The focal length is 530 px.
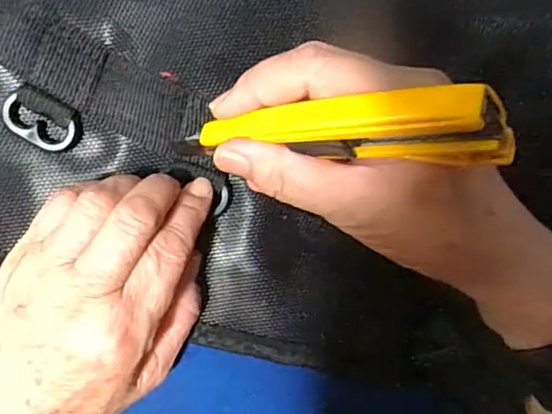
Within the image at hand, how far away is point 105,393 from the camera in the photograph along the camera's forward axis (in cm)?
23.7

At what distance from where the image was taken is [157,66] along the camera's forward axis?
0.908 feet

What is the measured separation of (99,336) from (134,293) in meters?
0.02

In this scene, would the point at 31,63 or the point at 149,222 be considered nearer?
the point at 149,222

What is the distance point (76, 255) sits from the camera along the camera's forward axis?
227 mm

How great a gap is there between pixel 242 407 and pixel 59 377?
0.12m

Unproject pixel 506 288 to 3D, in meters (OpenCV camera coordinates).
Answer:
(0.101, 0.036, 0.235)

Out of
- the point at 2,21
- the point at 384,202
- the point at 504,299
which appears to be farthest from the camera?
the point at 2,21

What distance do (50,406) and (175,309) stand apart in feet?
0.23

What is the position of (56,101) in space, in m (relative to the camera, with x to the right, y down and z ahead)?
(-0.115, -0.055, 0.272)

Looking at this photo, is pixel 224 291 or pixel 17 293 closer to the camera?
pixel 17 293

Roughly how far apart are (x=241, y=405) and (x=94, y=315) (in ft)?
0.40

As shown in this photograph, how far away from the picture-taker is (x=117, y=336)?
0.733 ft

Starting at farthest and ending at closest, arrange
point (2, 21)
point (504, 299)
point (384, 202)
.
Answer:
point (2, 21) → point (504, 299) → point (384, 202)

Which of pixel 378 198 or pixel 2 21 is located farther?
pixel 2 21

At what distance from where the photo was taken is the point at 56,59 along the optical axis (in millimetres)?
270

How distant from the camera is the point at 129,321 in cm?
22.8

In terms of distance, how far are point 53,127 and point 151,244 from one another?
0.09m

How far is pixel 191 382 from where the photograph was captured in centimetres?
30.5

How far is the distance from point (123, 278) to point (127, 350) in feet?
0.10

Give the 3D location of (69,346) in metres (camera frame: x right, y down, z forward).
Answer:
(-0.088, 0.059, 0.223)

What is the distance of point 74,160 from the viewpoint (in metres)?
0.28

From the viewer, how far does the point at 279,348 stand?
29.7 centimetres
